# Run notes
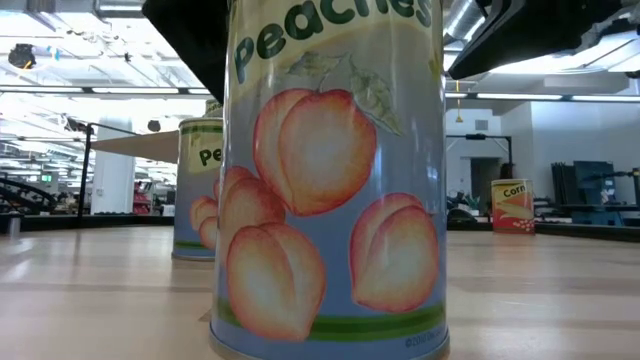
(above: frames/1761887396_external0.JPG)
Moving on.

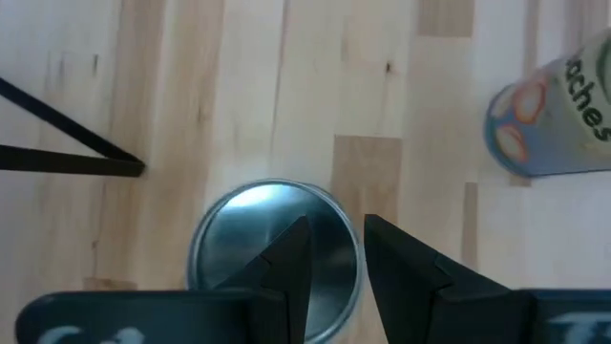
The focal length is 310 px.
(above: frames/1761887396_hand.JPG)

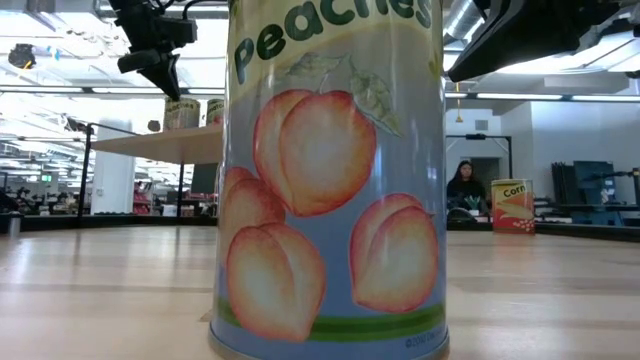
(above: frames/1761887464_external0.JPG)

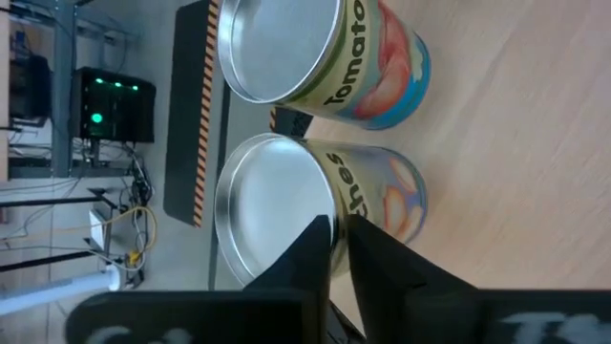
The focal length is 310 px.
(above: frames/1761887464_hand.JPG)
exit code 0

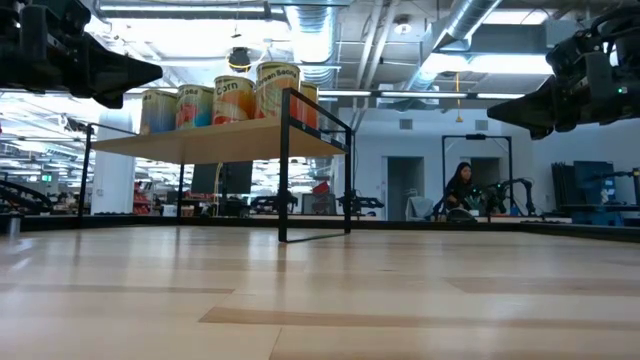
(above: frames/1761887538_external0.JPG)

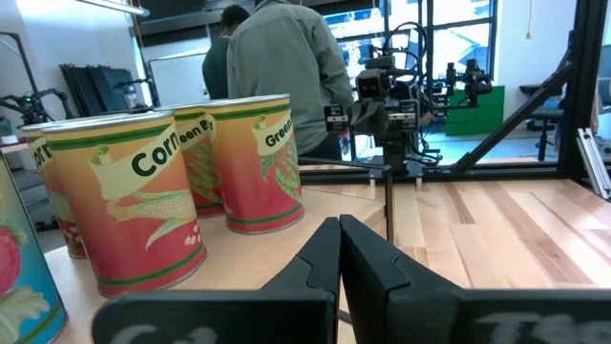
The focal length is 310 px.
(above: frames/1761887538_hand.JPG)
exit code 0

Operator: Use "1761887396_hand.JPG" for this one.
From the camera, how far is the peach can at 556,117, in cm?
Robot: 14.5 centimetres
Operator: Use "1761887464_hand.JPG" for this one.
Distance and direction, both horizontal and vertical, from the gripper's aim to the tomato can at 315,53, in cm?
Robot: left by 0.8 centimetres, up by 5.9 centimetres
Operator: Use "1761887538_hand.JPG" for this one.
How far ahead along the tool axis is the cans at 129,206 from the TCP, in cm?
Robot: 5.5 centimetres
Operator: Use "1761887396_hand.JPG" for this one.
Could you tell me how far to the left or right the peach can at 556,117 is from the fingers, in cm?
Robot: right by 10.7 centimetres
